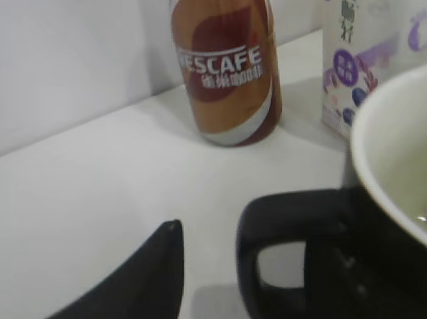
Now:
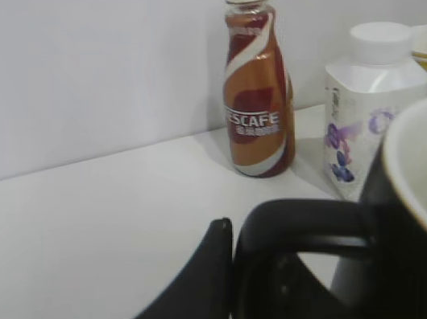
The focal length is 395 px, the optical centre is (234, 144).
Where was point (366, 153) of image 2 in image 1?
hidden
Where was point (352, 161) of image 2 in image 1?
hidden
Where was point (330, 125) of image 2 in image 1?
[339, 54]
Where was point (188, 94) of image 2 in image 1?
[118, 47]
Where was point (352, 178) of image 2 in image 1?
hidden
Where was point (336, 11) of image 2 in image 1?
out of view
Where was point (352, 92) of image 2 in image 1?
out of view
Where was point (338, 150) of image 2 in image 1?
[356, 87]
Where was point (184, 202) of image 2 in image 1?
[142, 199]
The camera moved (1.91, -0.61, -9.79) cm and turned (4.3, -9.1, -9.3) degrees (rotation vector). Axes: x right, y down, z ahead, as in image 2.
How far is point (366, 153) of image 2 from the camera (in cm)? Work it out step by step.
Same point in image 1: hidden, so can't triangulate
Estimated depth ≈ 26.8 cm
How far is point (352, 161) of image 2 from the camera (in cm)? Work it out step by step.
Same point in image 1: hidden, so can't triangulate
Estimated depth ≈ 27.6 cm
